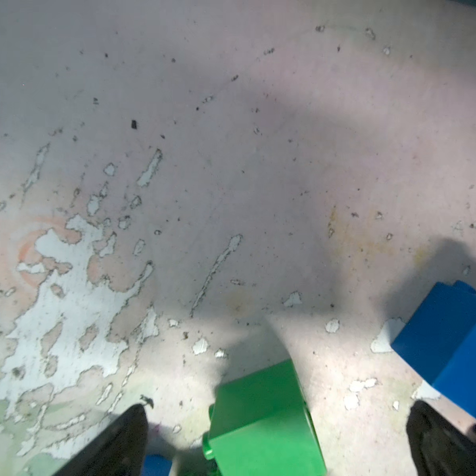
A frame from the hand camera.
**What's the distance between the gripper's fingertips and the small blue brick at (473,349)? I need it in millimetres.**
78 mm

